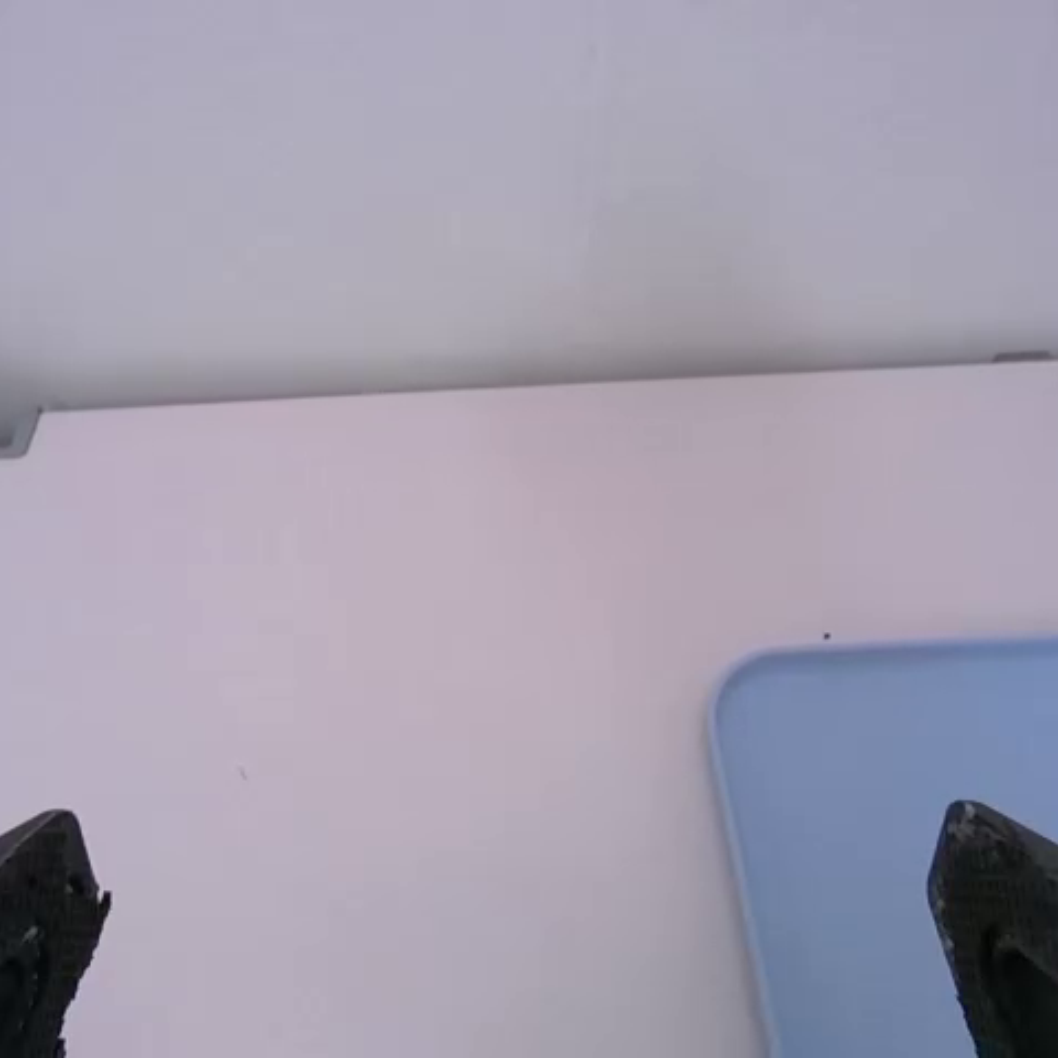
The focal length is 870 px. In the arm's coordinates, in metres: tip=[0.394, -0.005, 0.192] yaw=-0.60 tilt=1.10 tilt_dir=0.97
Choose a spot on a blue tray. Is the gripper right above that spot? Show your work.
Blue tray: at (845, 748)
Going straight down, the gripper lands: below the picture
Offset right in the picture ≈ 0.129 m
Offset up in the picture ≈ 0.110 m
Picture right, in the arm's axes = (cos(yaw), sin(yaw)) = (cos(-0.60), sin(-0.60)) = (0.825, -0.565)
Picture up, in the arm's axes = (-sin(yaw), cos(yaw)) = (0.565, 0.825)
Move = offset right × picture right + offset up × picture up = 0.129 × (0.825, -0.565) + 0.110 × (0.565, 0.825) = (0.169, 0.018) m
Target = tip + move = (0.394, -0.005) + (0.169, 0.018) = (0.563, 0.013) m
Length of the move = √(0.169² + 0.018²) = 0.170 m
Lined up (within 0.02 m)? 0.170 ≥ 0.02, so no
